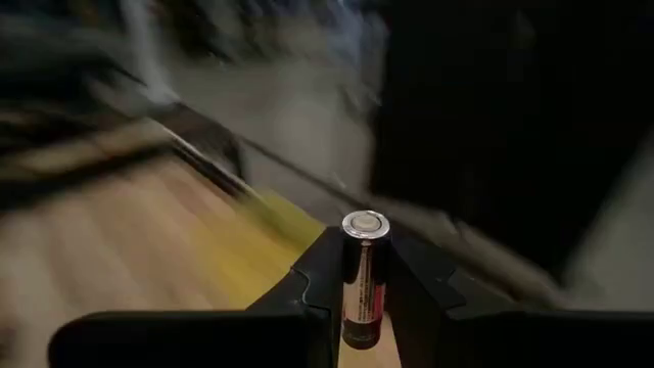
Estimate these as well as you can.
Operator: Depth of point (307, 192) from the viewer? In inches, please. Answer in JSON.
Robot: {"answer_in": 78.4}
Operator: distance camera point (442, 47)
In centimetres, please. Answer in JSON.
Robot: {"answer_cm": 134.3}
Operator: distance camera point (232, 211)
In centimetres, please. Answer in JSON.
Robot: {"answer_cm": 52.5}
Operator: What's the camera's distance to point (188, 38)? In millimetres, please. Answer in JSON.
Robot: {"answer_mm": 4380}
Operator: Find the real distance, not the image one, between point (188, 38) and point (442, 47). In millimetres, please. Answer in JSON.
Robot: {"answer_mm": 4086}
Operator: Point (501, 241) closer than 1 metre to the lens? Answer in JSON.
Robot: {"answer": false}
